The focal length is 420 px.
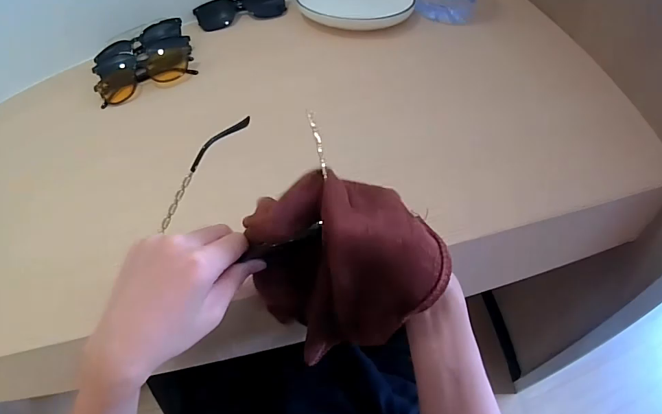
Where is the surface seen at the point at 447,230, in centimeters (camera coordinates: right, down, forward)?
(11.2, 1.9, 39.2)

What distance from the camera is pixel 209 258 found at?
25.7 centimetres

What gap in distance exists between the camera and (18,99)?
0.531 meters

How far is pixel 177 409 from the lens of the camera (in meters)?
0.525

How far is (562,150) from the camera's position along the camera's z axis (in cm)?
44.1

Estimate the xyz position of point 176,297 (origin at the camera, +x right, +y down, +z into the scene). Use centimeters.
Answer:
(-9.4, 5.5, 24.2)

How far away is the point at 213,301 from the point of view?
10.36 inches

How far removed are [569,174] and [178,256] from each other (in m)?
0.416

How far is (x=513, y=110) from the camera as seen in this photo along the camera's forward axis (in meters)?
0.465

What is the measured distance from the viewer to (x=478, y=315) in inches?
45.00

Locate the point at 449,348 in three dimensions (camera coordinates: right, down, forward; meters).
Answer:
(0.098, 0.106, 0.314)

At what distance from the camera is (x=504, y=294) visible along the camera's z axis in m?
1.003

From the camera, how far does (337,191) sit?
26.9cm
